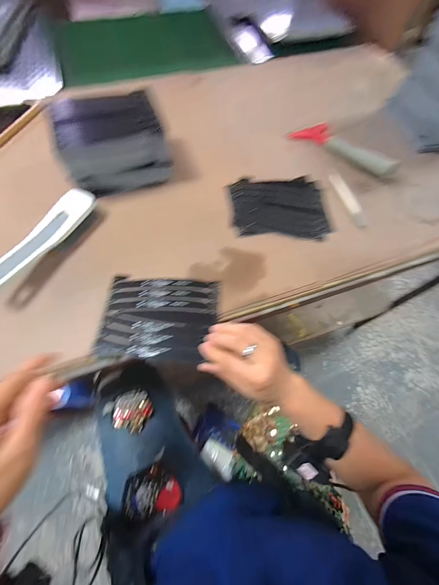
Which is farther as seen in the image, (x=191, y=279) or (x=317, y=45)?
(x=317, y=45)

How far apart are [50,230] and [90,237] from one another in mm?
52

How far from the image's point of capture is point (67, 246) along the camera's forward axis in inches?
14.33

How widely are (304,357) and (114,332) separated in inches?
36.57

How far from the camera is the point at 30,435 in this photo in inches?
7.81

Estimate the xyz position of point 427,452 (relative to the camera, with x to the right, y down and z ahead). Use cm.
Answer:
(80.5, 61.8, 93.2)

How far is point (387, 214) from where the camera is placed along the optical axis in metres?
0.453

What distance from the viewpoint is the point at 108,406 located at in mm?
478

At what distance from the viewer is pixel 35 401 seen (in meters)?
0.207

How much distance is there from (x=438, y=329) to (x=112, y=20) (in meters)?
1.799

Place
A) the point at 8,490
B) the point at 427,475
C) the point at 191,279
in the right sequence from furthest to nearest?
1. the point at 427,475
2. the point at 191,279
3. the point at 8,490

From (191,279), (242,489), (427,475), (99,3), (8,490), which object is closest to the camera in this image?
(8,490)

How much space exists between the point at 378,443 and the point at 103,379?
1.618 ft

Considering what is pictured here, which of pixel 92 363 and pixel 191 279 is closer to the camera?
pixel 92 363

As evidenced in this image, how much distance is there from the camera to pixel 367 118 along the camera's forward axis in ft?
1.600

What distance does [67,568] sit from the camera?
1.320 feet

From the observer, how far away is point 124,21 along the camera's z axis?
2.780ft

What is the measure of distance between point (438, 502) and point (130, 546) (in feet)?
1.363

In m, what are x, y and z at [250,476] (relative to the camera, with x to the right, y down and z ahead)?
(0.058, 0.343, 0.451)

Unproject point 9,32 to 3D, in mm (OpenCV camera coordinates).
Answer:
(-619, -769, 713)

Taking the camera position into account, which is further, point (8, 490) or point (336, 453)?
point (336, 453)

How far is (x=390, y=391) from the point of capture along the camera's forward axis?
101.7cm

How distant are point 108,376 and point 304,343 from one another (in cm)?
82.7
